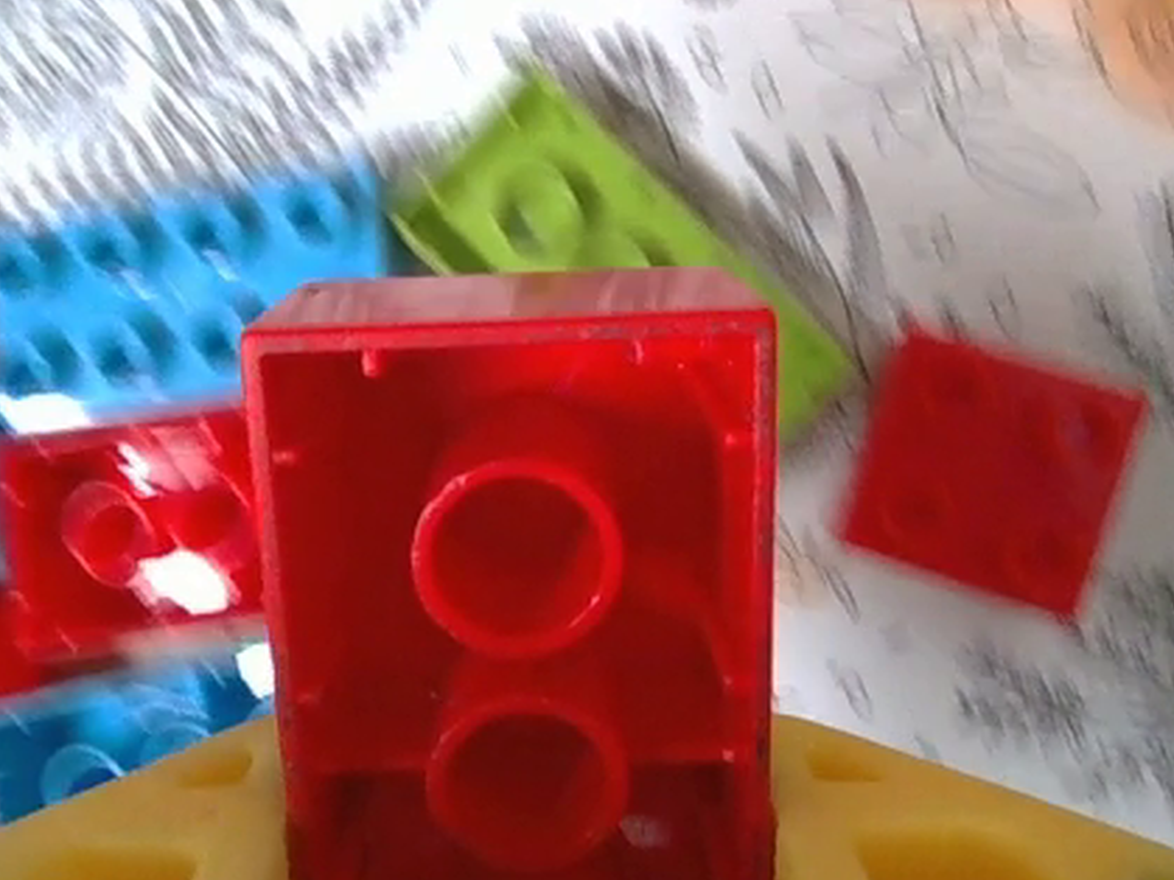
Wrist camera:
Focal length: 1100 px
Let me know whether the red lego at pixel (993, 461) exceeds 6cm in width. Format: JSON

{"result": false}

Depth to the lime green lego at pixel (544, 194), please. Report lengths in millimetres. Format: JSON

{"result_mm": 164}

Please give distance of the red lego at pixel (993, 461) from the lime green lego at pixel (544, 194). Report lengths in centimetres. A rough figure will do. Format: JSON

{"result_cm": 7}

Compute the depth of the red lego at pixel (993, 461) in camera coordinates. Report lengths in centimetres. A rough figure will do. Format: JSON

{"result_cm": 14}

